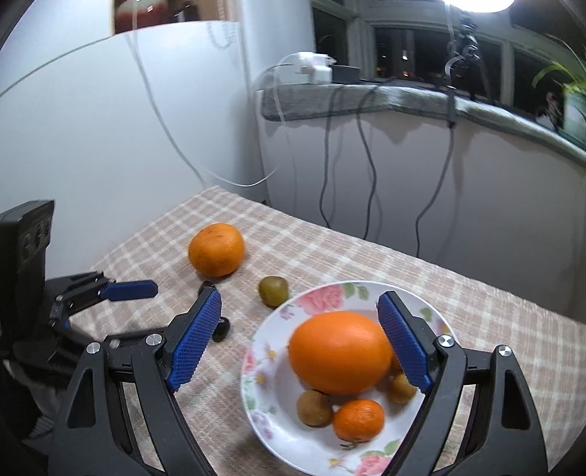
Measured from the camera, the spot at <427, 152> is 33.4 cm away.
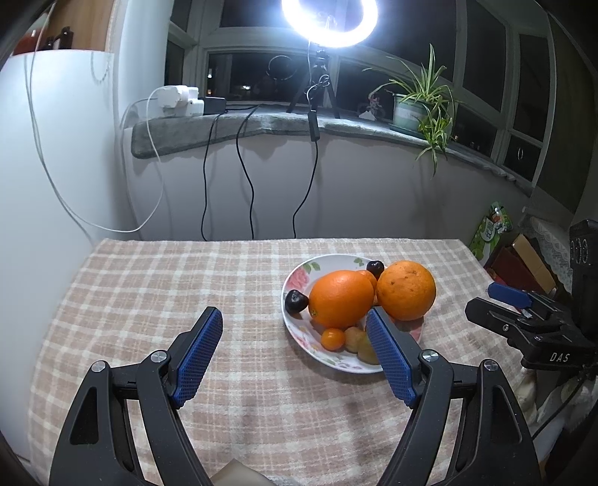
Measured from the camera, the spot at <260, 338> is 24.4 cm away.
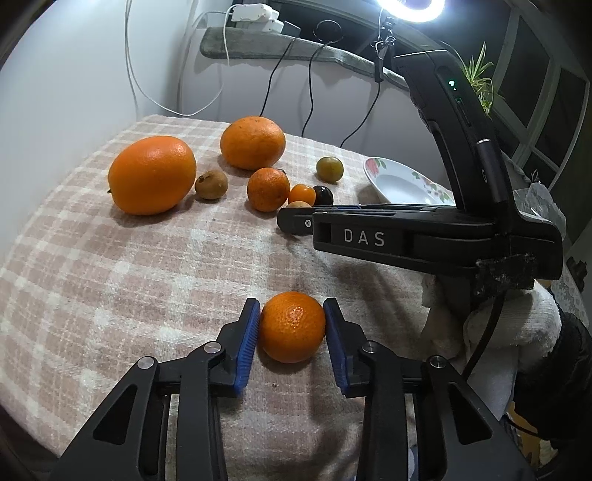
Measured from the camera, the spot at <336, 290> is 15.6 cm away.
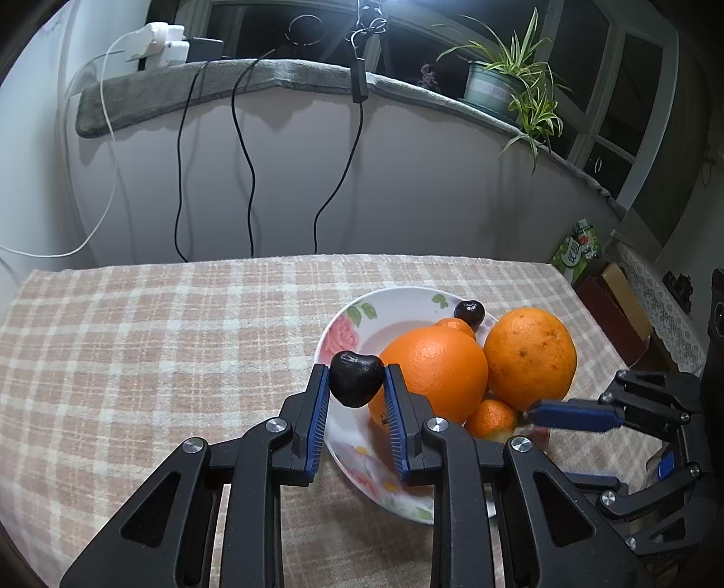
Measured from the camera, the spot at <183, 404> is 14.6 cm away.
